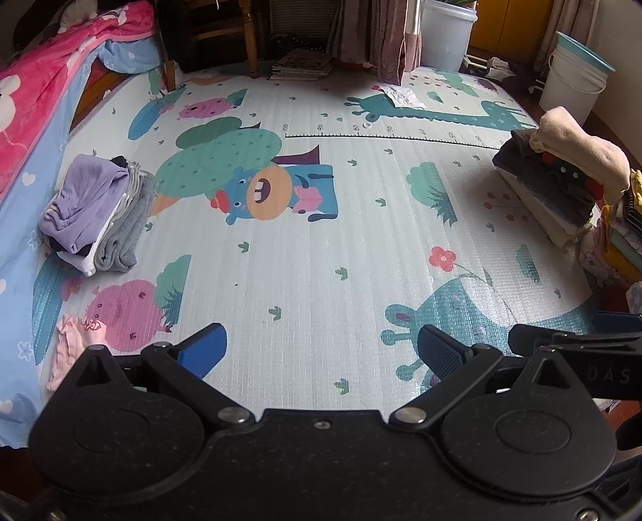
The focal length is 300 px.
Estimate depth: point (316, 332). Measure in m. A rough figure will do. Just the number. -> 0.46
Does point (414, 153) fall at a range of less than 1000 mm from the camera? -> Yes.
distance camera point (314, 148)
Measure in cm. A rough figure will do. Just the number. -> 71
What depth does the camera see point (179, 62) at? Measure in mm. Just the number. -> 1039
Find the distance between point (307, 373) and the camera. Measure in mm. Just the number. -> 422
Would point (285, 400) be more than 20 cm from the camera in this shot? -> Yes.
